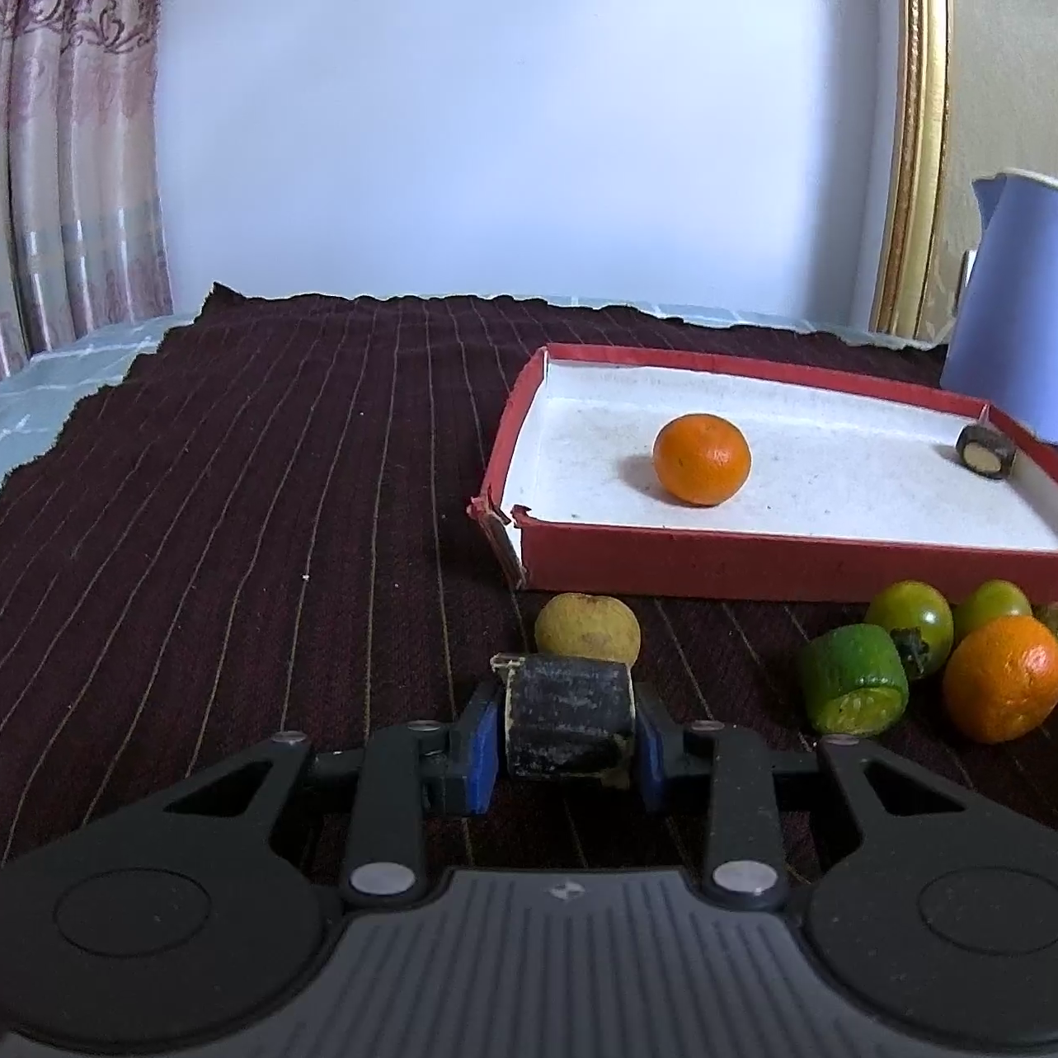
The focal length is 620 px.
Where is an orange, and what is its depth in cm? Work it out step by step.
Position in the image: (702, 452)
Endpoints: (657, 437), (744, 480)
Span in pixels = √((744 - 657)² + (480 - 437)²) = 97 px
Actual span ≈ 4.3 cm
Distance = focal length × actual span / span in pixels = 620 × 4.3 / 97 = 27.5 cm
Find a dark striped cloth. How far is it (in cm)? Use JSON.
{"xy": [243, 545], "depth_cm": 23.0}
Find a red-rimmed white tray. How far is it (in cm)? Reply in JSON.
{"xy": [858, 496], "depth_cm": 28.9}
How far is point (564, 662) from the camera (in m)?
0.141
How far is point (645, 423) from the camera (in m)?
0.344
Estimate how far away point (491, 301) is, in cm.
59.4
